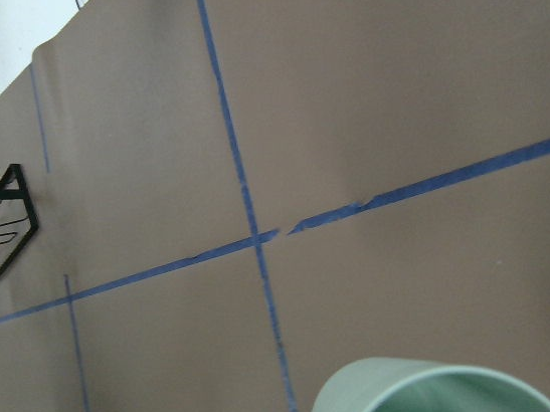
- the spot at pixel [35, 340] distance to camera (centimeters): 80.2
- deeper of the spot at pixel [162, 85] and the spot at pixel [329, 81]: spot at pixel [162, 85]
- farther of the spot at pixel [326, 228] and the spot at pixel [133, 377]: spot at pixel [133, 377]
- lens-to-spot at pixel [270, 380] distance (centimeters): 47.8
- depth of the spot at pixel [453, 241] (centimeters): 36.0
